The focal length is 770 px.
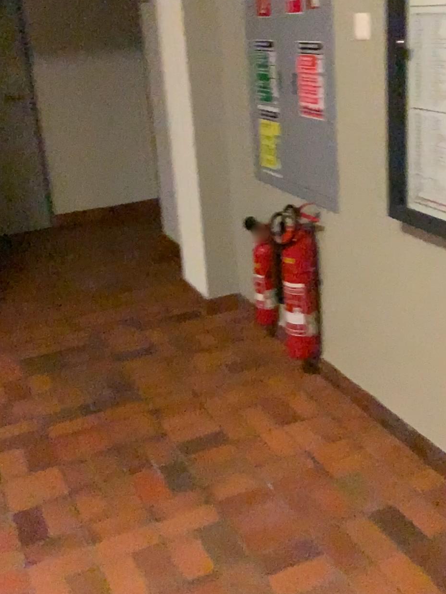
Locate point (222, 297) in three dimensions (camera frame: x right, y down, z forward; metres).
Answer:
(0.00, 0.00, 4.17)

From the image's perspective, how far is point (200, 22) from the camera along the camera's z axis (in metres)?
3.67

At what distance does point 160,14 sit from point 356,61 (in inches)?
59.2

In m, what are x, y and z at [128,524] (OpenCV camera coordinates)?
(-0.30, 0.73, 2.56)

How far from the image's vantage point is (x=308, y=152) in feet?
10.1

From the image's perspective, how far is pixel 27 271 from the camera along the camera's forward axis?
4978 mm

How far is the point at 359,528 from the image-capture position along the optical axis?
244 centimetres

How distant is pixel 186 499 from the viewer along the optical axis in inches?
104

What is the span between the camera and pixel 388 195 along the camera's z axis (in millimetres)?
2606

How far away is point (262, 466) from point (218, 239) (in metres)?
1.54

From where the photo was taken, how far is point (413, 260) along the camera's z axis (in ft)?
8.38

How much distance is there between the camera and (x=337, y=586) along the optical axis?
7.28 feet

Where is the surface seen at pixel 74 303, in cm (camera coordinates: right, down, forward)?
(-84, 4, 442)

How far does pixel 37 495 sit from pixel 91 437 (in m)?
0.37

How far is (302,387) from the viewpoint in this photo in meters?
3.33

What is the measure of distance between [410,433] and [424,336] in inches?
17.6

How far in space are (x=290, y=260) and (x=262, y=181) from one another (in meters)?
0.57
